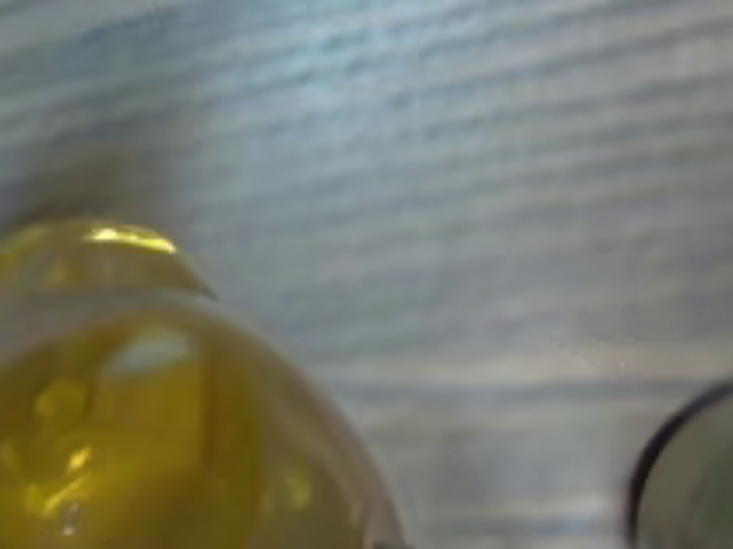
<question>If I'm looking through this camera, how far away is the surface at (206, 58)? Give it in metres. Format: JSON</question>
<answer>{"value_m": 0.249}</answer>
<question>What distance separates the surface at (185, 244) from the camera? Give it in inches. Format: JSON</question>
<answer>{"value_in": 9.9}</answer>
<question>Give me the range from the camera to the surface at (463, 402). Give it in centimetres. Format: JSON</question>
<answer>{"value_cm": 26.6}</answer>
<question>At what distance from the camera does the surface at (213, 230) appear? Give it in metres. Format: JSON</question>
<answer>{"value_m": 0.253}</answer>
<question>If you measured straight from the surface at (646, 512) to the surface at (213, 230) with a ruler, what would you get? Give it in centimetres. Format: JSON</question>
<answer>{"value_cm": 11.0}</answer>
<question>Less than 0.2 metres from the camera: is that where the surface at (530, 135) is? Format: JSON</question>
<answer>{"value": false}</answer>
